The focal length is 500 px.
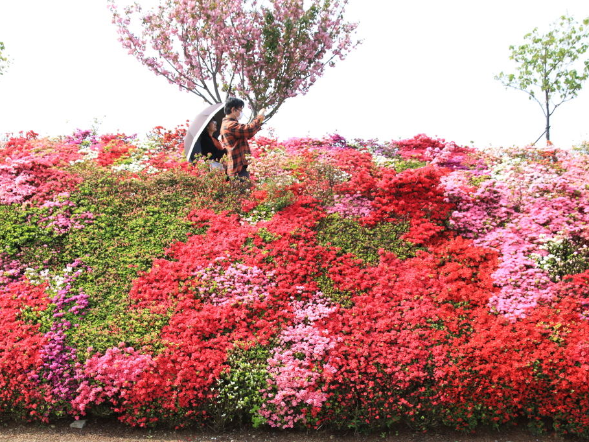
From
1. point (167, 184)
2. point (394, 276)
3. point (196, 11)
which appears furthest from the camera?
point (196, 11)

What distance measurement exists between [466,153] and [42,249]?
10.9 m

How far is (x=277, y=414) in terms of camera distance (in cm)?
637

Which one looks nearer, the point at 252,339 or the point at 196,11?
the point at 252,339

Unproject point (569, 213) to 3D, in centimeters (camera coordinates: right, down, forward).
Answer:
(507, -14, 929)

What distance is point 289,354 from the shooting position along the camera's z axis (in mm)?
6715

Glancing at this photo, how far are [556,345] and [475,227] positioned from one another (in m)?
3.12

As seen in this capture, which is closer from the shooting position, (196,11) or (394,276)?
(394,276)

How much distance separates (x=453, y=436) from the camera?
6.31m

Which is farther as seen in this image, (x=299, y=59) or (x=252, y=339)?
(x=299, y=59)

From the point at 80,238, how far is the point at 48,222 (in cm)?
100

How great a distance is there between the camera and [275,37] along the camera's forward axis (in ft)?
56.8

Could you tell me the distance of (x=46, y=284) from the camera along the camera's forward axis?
8211 millimetres

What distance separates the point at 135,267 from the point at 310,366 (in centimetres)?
360

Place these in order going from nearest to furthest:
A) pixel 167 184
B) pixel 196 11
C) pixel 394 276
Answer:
pixel 394 276, pixel 167 184, pixel 196 11

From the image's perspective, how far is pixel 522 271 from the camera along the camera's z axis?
7.99 meters

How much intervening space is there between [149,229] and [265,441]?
479 centimetres

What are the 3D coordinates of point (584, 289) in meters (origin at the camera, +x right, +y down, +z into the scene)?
(4.31, 1.01, 7.49)

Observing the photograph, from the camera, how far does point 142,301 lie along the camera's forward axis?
7755 millimetres

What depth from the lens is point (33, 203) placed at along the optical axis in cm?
1018

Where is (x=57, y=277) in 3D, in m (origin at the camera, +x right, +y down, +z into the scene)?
(-3.94, 0.93, 8.31)

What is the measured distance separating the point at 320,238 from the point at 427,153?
6.00 meters

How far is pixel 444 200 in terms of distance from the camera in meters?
10.1
